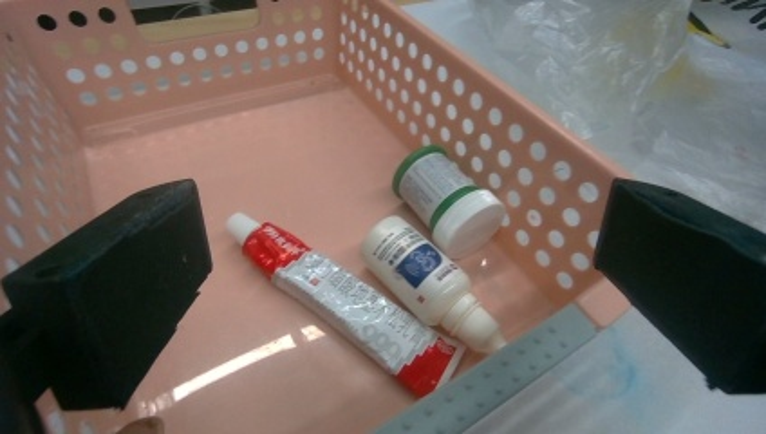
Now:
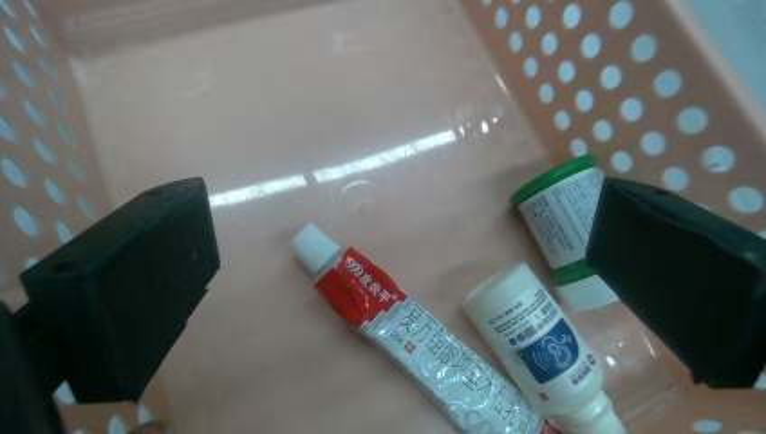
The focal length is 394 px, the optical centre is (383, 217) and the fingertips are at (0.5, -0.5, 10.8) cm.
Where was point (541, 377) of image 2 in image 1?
[415, 282]
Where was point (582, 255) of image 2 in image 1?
[438, 203]
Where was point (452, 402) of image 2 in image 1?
[352, 319]
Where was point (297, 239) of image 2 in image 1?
[228, 223]
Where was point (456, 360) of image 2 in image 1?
[354, 291]
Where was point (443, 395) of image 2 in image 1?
[344, 315]
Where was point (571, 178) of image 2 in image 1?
[423, 158]
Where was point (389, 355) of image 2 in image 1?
[301, 295]
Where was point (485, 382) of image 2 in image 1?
[380, 306]
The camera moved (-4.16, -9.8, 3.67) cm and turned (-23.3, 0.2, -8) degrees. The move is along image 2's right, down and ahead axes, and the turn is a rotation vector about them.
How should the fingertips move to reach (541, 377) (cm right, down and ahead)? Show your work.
Match in image 1: (415, 282)
Lens distortion: small
Without the rotation = (415, 282) rotated by (23.3, -0.2, 8) degrees = (416, 124)
Shift in y = 124 − 377 = -253 px
Pixels from centre = 124 − 217 = -93 px
Depth = (focal length × move down − pixels from centre × move ahead) / shift = (394 × (-9.8) − (-93) × 3.67) / (-253) = (-3861.2 − (-341.31)) / (-253) = -3519.89 / (-253) = 13.9 cm
Right of the camera = (x − centre x) × depth / focal length = (541 − 383) × 13.9 / 394 = 5.6 cm
Down from the camera = (y − centre y) × depth / focal length = (377 − 217) × 13.9 / 394 = 5.6 cm
Offset = (right, down, depth) − fingertips = (5.6, 5.6, 13.9) − (0.5, -0.5, 10.8) = (5.1, 6.1, 3.1) cm
Between the fingers? no
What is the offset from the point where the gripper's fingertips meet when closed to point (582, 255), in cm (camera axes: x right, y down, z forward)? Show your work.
Match in image 1: (438, 203)
Lens distortion: small
Without the rotation = (438, 203) rotated by (23.3, -0.2, 8) degrees = (456, 40)
Shift in y = 40 − 255 = -215 px
Pixels from centre = 40 − 217 = -177 px
Depth = (focal length × move down − pixels from centre × move ahead) / shift = (394 × (-9.8) − (-177) × 3.67) / (-215) = (-3861.2 − (-649.59)) / (-215) = -3211.61 / (-215) = 14.9 cm
Right of the camera = (x − centre x) × depth / focal length = (582 − 383) × 14.9 / 394 = 7.5 cm
Down from the camera = (y − centre y) × depth / focal length = (255 − 217) × 14.9 / 394 = 1.4 cm
Offset = (right, down, depth) − fingertips = (7.5, 1.4, 14.9) − (0.5, -0.5, 10.8) = (7.0, 1.9, 4.1) cm
Between the fingers? no
